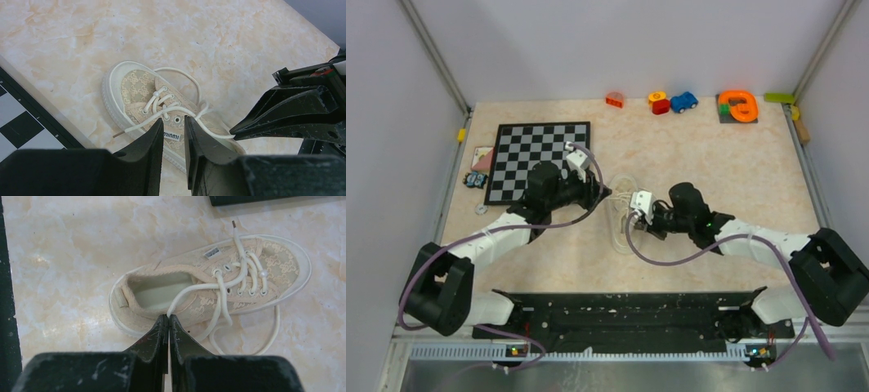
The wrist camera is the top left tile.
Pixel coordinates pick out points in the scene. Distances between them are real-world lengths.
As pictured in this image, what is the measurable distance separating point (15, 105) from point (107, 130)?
4.79 inches

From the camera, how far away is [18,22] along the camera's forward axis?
294 millimetres

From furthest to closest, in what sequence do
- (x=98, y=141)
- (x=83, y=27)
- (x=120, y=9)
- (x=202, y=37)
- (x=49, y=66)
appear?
(x=202, y=37) → (x=120, y=9) → (x=83, y=27) → (x=49, y=66) → (x=98, y=141)

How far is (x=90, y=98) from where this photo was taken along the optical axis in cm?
28.0

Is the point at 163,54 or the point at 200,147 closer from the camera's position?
the point at 200,147

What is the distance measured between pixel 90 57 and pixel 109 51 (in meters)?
0.035

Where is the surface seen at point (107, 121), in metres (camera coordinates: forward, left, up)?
(0.275, 0.106, -0.037)

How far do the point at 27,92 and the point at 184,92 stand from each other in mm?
238

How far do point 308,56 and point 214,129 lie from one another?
1.374ft

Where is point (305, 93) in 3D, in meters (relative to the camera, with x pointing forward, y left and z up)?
(0.153, -0.114, 0.004)

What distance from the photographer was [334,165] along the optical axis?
0.032 meters

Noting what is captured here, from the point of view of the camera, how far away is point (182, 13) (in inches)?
16.05

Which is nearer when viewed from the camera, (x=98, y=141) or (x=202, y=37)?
(x=98, y=141)

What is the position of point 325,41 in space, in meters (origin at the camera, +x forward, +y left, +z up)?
(0.530, -0.455, 0.172)

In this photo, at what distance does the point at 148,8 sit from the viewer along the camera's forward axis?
1.262 ft

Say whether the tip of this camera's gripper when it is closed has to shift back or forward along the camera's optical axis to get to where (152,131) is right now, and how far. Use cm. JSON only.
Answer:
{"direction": "back", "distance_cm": 4.1}

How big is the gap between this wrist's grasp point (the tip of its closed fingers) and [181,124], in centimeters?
8.6

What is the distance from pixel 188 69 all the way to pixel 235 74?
10.9 cm

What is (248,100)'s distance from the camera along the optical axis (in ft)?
1.200

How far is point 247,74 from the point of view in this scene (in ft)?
1.285

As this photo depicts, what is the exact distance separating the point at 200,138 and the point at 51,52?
309 millimetres

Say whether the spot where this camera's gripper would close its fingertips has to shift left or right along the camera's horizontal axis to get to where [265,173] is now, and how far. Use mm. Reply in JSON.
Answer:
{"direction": "right", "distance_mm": 17}

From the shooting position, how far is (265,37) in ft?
1.505

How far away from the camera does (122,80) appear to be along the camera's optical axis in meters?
0.253

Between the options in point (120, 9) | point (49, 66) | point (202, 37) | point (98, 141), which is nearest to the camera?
point (98, 141)

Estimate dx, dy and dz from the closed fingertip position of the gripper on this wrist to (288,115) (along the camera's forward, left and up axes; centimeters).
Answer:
(2.8, -11.5, 0.2)

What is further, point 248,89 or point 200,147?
point 248,89
